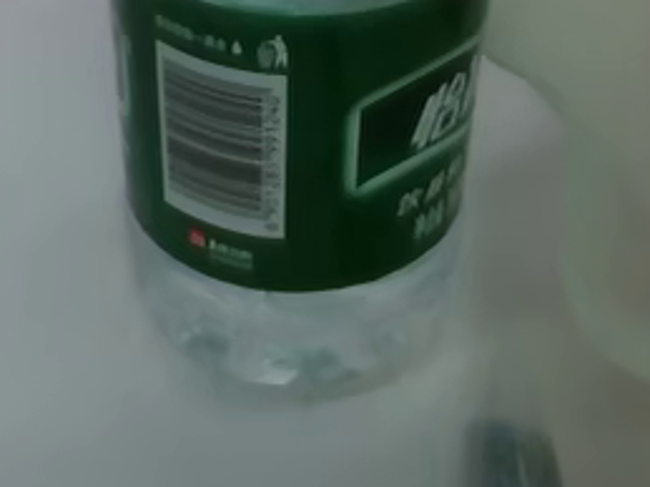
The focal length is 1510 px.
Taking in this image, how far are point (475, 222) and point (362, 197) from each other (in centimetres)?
7.1

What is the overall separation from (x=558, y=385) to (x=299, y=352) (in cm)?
4.8

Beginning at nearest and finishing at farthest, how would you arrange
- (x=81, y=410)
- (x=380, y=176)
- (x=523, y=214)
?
1. (x=380, y=176)
2. (x=81, y=410)
3. (x=523, y=214)

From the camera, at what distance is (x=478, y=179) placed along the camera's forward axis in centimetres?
31.0

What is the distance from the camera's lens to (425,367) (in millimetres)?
272

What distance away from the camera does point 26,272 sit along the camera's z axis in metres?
0.286

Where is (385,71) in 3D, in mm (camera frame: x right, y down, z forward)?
(9, -25, 219)

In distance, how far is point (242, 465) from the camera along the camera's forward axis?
0.254 m

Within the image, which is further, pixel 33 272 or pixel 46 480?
pixel 33 272

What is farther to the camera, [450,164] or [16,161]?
[16,161]

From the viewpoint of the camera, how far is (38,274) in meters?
0.285

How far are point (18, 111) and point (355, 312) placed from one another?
10.6 centimetres

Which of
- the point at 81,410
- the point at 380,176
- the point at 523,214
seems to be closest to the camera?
the point at 380,176

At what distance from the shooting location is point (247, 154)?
226mm

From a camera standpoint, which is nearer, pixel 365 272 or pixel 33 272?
pixel 365 272

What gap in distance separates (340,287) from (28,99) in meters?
0.110

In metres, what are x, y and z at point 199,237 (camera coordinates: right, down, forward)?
(-0.020, -0.001, 0.241)

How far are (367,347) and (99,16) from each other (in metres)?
0.126

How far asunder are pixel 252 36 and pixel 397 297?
6.1cm

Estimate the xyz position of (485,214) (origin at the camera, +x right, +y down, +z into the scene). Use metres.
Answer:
(0.032, -0.006, 0.302)

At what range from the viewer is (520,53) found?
0.252m

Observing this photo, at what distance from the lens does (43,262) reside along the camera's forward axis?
28.8 cm

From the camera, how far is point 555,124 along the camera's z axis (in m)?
0.324
